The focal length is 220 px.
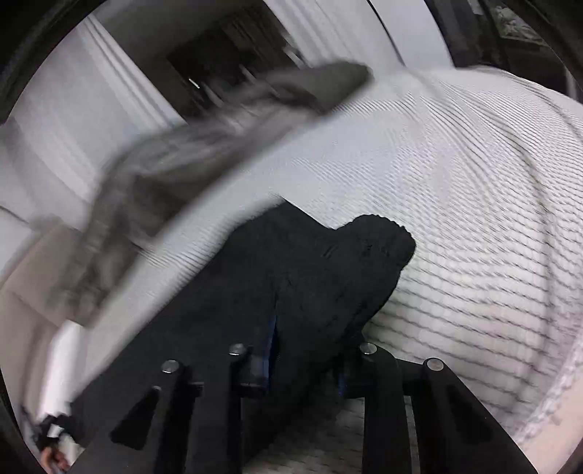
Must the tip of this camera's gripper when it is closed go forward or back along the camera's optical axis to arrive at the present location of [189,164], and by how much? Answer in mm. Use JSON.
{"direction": "forward", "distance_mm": 438}

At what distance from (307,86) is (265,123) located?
169mm

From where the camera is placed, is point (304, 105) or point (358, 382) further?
point (304, 105)

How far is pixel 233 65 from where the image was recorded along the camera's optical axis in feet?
7.038

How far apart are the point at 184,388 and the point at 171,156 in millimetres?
636

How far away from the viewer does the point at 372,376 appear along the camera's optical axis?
64 mm

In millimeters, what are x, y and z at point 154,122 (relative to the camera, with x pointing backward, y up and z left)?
(-1153, 878, 1015)

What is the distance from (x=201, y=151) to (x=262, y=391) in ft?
2.092

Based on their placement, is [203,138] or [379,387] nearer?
[379,387]

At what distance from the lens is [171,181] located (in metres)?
0.592

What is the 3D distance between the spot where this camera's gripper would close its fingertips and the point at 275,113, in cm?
60.2

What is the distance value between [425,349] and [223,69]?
3.337 metres

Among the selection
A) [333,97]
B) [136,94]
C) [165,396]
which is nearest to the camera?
[165,396]

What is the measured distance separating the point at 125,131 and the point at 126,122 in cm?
7.0

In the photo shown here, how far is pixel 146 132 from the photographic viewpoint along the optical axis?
3.819 ft

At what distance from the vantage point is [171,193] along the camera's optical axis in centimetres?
61.3

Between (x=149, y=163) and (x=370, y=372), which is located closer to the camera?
(x=370, y=372)

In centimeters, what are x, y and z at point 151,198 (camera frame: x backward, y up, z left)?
(-57.9, 14.9, 45.9)

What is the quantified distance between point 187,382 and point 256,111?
2.236 ft

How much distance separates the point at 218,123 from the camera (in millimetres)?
553

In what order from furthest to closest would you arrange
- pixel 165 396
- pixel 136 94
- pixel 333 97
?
pixel 136 94, pixel 333 97, pixel 165 396

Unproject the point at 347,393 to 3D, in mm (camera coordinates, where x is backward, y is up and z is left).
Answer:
(-64, -52, -17)

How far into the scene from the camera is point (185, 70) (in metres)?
1.961

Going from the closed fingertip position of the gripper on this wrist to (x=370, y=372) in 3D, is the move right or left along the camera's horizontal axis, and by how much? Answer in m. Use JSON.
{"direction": "right", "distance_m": 0.025}

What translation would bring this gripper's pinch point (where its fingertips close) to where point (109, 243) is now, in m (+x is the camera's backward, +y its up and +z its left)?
(-0.412, 0.046, 0.626)

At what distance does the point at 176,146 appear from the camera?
1.699 feet

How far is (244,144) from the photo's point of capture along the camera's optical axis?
59.3 centimetres
